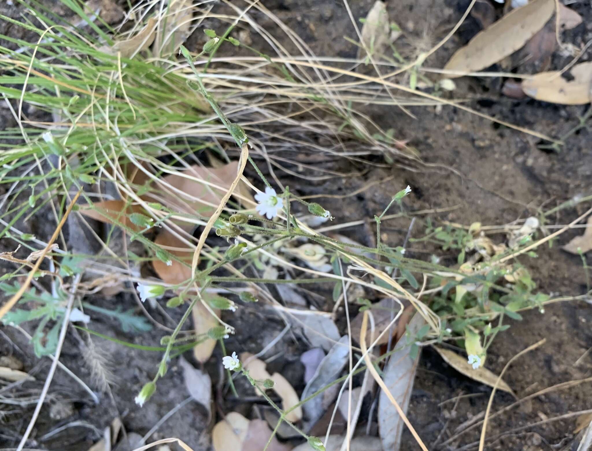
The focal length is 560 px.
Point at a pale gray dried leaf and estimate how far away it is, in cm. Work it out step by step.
Location: (325, 379)
Edge pixels: (305, 428), (345, 335)
Size in the image = sqrt((345 - 305)^2 + (428 - 335)^2) = 101 px
True size ≈ 4.5 cm
Distance from the camera = focal length * true size / size in the image = 560 * 4.5 / 101 = 25.0 cm
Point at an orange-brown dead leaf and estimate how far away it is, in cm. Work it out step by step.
Location: (114, 213)
Edge pixels: (80, 209), (141, 212)
Size in the image = sqrt((141 - 80)^2 + (212 - 209)^2) = 61 px
True size ≈ 2.7 cm
Distance from the camera = focal length * true size / size in the image = 560 * 2.7 / 61 = 24.8 cm
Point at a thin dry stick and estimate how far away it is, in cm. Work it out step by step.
Location: (209, 228)
Edge pixels: (202, 303), (242, 145)
Size in the image = sqrt((242 - 202)^2 + (303 - 145)^2) = 163 px
True size ≈ 5.4 cm
Distance from the camera = focal length * true size / size in the image = 560 * 5.4 / 163 = 18.6 cm
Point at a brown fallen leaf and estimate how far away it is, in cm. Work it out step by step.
Location: (196, 188)
Edge pixels: (159, 199), (236, 176)
Size in the image = sqrt((236 - 159)^2 + (199 - 176)^2) = 80 px
True size ≈ 3.6 cm
Distance from the camera = focal length * true size / size in the image = 560 * 3.6 / 80 = 25.2 cm
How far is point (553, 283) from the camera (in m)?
0.256
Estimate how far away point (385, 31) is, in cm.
27.6
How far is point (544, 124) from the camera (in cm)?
27.4
